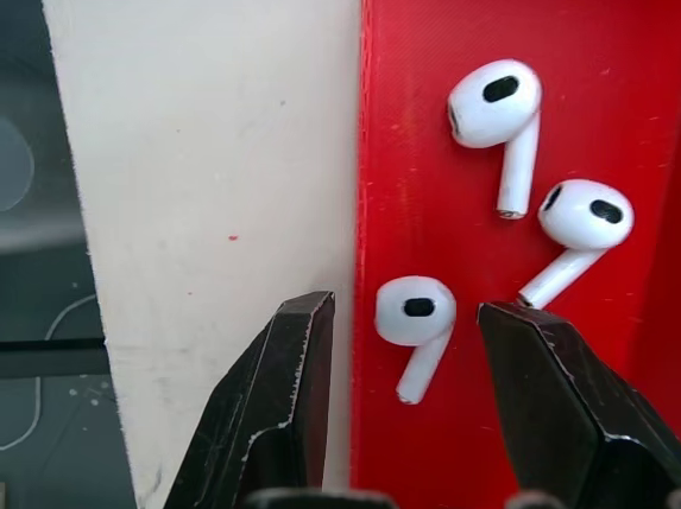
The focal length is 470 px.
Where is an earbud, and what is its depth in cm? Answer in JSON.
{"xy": [416, 307], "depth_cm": 9.9}
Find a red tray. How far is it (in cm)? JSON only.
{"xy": [650, 114], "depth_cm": 10.4}
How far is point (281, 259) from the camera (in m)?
0.11
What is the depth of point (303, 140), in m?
0.11
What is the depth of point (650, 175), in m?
0.11
